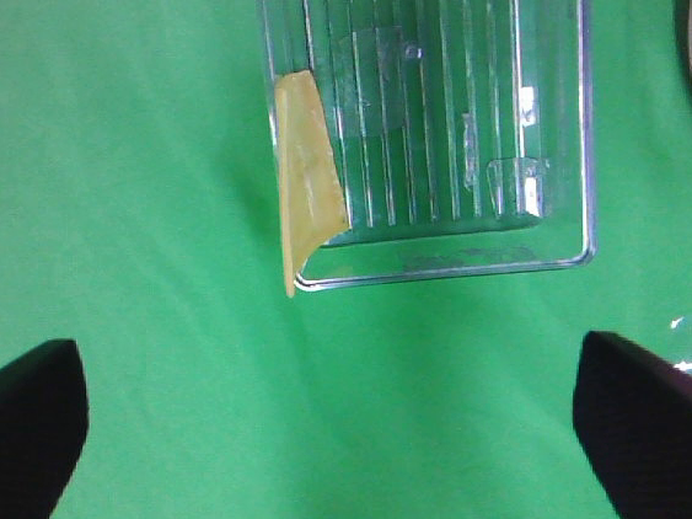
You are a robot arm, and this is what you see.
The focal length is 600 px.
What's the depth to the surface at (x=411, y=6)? The surface at (x=411, y=6) has a depth from the camera of 285 mm.
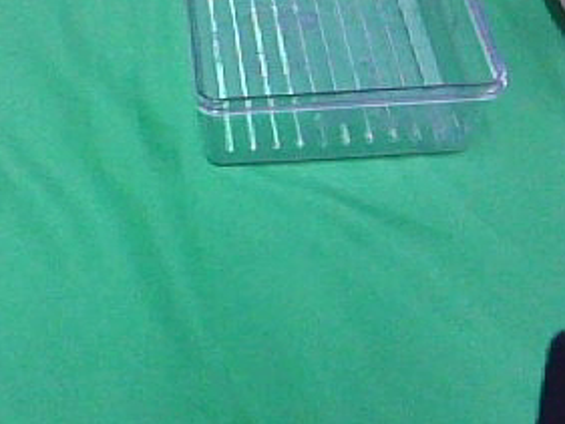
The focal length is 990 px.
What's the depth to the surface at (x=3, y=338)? The surface at (x=3, y=338) has a depth from the camera of 398 mm.
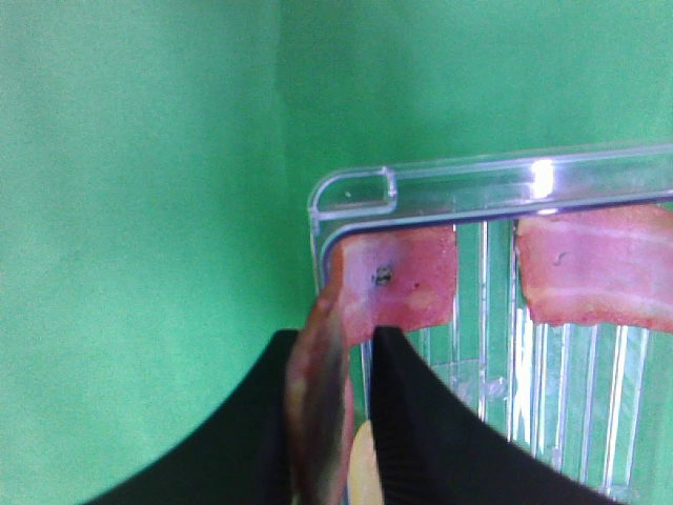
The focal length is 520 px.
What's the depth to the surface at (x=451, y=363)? The surface at (x=451, y=363) has a depth from the camera of 200 mm.
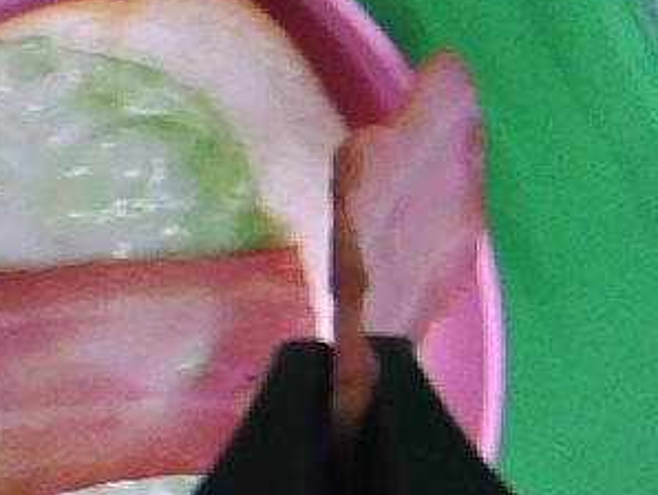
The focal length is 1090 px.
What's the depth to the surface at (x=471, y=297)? The surface at (x=471, y=297) has a depth from the camera of 234 mm.
